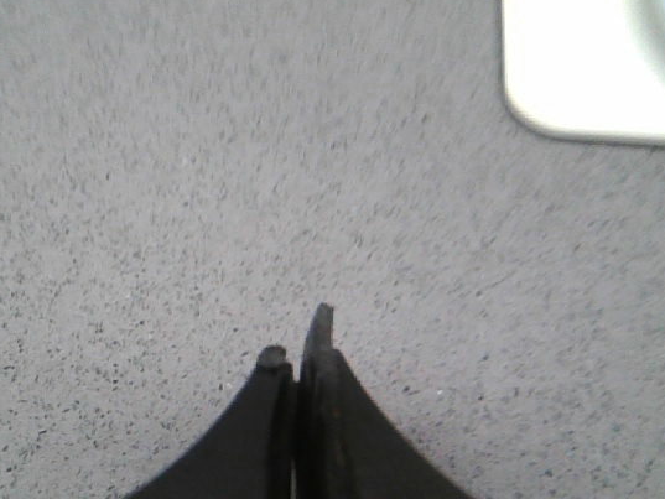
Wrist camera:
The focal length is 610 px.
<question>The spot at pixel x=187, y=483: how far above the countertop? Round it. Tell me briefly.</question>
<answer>Its height is 0.20 meters.</answer>
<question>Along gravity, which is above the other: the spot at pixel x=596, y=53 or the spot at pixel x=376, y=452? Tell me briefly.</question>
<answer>The spot at pixel x=376, y=452 is higher.</answer>
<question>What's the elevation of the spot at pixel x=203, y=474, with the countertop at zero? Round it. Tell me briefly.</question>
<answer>It's 0.20 meters up.</answer>
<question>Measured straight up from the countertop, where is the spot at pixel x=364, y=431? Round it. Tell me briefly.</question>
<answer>Its height is 0.19 meters.</answer>
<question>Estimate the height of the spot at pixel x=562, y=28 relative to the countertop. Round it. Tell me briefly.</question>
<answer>Its height is 0.00 meters.</answer>
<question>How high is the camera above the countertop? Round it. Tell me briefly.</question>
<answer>The camera is at 0.27 meters.</answer>
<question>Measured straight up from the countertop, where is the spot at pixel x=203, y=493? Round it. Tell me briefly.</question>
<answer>It's 0.20 meters up.</answer>
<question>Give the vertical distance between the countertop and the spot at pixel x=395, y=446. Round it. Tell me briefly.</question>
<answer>It's 0.19 meters up.</answer>
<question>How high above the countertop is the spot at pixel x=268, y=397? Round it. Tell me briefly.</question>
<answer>It's 0.18 meters up.</answer>
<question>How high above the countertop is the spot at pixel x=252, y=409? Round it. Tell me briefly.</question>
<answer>Its height is 0.18 meters.</answer>
